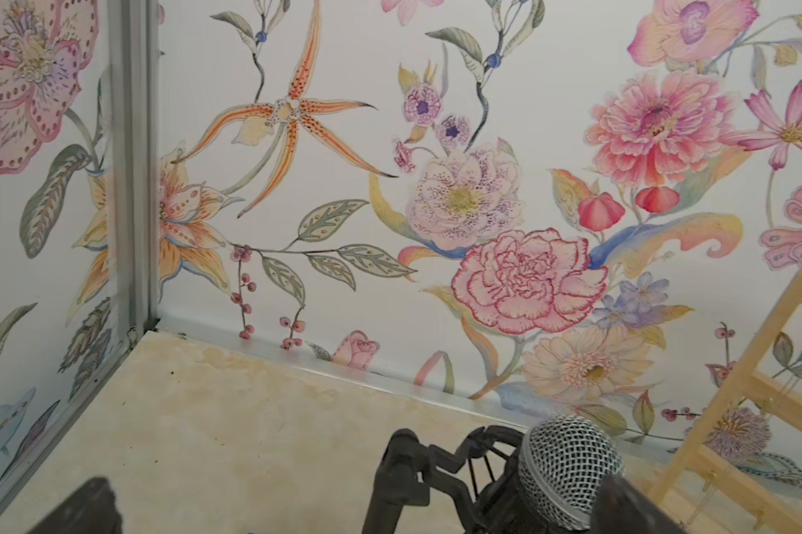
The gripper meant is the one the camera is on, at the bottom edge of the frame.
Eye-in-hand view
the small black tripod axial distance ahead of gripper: 10.7cm.
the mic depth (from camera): 24.2cm.
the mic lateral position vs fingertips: Right 8.8cm.
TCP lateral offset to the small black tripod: Right 2.7cm.
